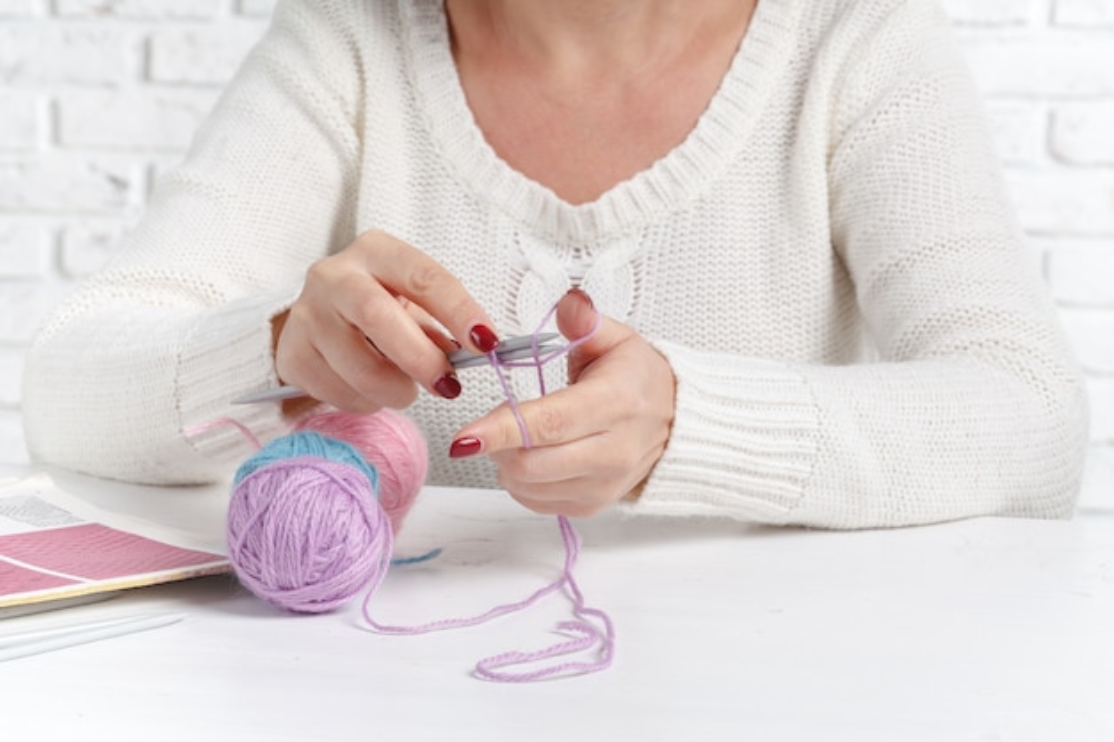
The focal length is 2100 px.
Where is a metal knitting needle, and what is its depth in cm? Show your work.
Position in the image: (456, 362)
Endpoints: (232, 401), (556, 337)
Span in the image = √((556 − 232)² + (401 − 337)²) = 330 px
Real span ≈ 18.7 cm
Depth = focal length × real span / span in the image = 2100 × 18.7 / 330 = 119.0 cm
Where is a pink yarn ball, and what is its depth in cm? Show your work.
Position in the image: (381, 452)
Endpoints: (339, 411), (419, 491)
Span in the image = √((419 − 339)² + (491 − 411)²) = 113 px
Real span ≈ 7.3 cm
Depth = focal length × real span / span in the image = 2100 × 7.3 / 113 = 135.7 cm
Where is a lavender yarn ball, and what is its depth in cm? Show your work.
Position in the image: (308, 524)
Endpoints: (290, 435), (324, 611)
Span in the image = √((324 − 290)² + (611 − 435)²) = 179 px
Real span ≈ 10.3 cm
Depth = focal length × real span / span in the image = 2100 × 10.3 / 179 = 120.8 cm
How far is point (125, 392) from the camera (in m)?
1.56
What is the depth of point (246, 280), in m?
1.72
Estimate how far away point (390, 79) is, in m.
1.80
